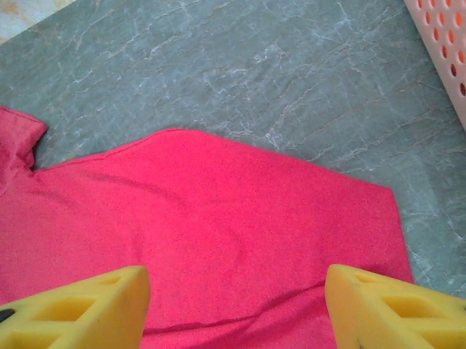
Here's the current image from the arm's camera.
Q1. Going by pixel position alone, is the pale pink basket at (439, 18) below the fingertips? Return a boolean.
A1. false

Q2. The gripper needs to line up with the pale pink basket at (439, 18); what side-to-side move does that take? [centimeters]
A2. 12.7 right

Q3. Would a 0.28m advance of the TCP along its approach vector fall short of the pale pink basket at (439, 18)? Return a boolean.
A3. false

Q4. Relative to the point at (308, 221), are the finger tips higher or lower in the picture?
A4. lower

